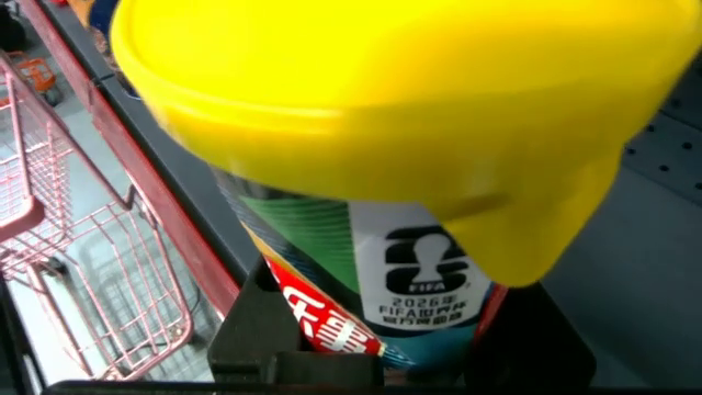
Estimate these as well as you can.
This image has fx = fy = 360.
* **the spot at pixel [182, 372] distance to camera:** 103.5 centimetres
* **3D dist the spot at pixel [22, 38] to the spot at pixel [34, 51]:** 11.4 centimetres
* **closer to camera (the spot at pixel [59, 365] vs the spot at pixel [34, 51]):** the spot at pixel [59, 365]
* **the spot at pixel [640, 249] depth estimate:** 24.1 centimetres
